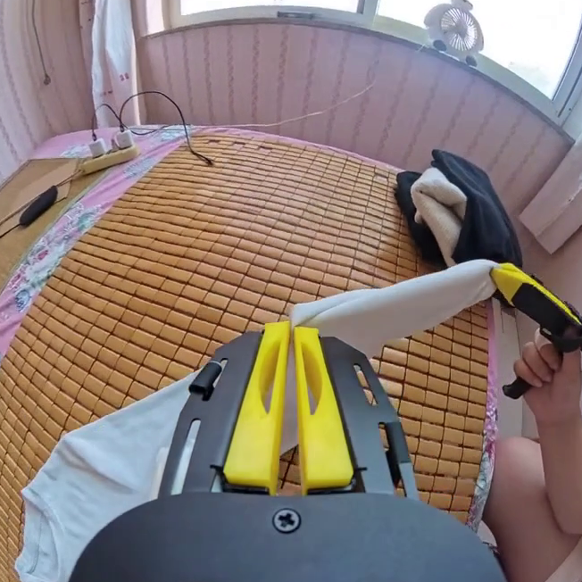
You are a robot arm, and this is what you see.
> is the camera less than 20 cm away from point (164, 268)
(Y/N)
N
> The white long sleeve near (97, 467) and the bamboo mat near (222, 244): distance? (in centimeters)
Roughly 37.6 cm
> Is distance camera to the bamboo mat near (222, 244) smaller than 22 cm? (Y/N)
N
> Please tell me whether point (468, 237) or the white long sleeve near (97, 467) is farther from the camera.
Point (468, 237)
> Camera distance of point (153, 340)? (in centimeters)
Roughly 31.1 cm
